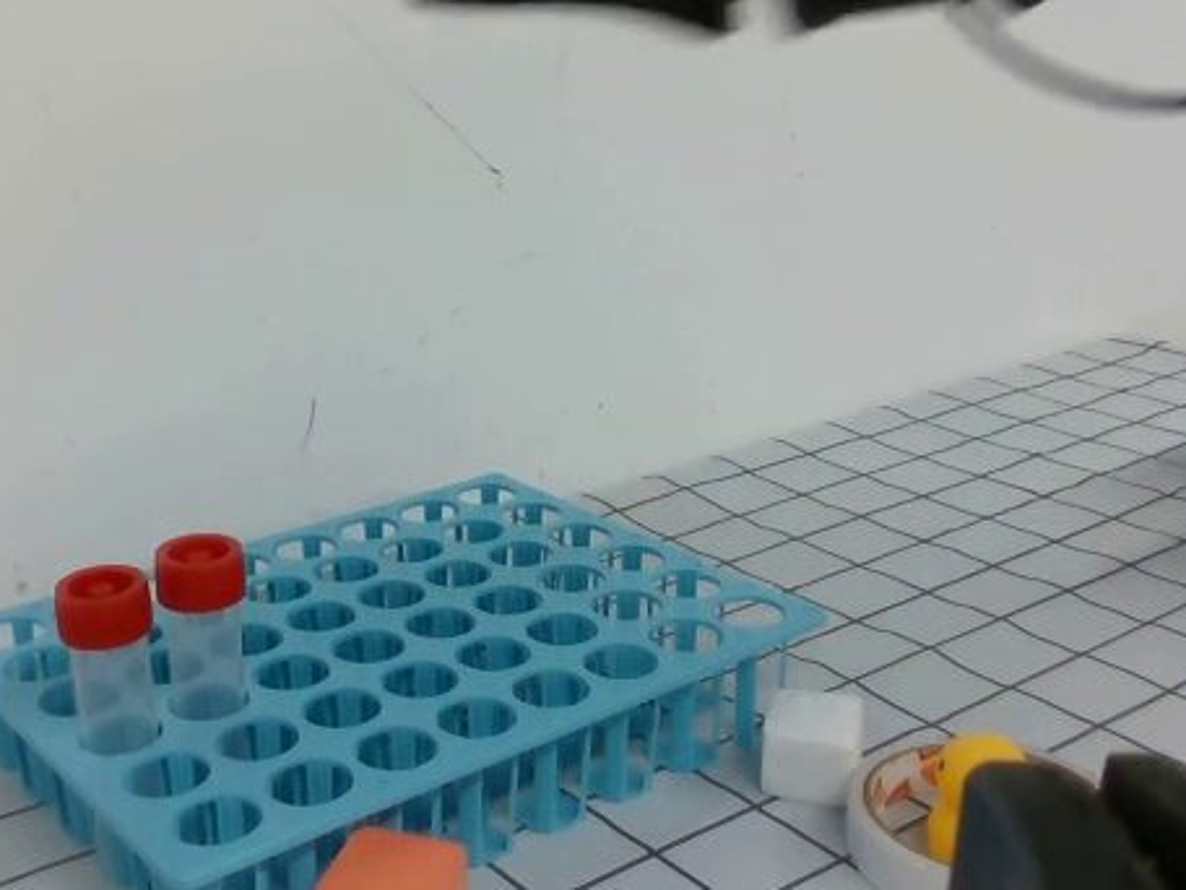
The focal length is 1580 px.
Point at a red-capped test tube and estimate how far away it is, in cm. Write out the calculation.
Location: (102, 605)
Edge pixels: (102, 566), (110, 753)
Apparent size = sqrt((110 - 102)**2 + (753 - 566)**2) = 187 px
Actual size ~ 6.0 cm
Distance = focal length * actual size / apparent size = 1580 * 6.0 / 187 = 50.7 cm
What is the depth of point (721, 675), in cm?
61.4
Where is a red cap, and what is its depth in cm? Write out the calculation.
Location: (201, 566)
Edge pixels: (157, 573), (245, 573)
Apparent size = 245 - 157 = 88 px
Actual size ~ 2.9 cm
Distance = focal length * actual size / apparent size = 1580 * 2.9 / 88 = 52.1 cm
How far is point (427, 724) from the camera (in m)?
0.527
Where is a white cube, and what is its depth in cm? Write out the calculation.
Location: (815, 729)
Edge pixels: (806, 803), (817, 692)
Apparent size = sqrt((817 - 806)**2 + (803 - 692)**2) = 112 px
Actual size ~ 4.2 cm
Distance = focal length * actual size / apparent size = 1580 * 4.2 / 112 = 59.2 cm
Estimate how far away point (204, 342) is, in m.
0.707
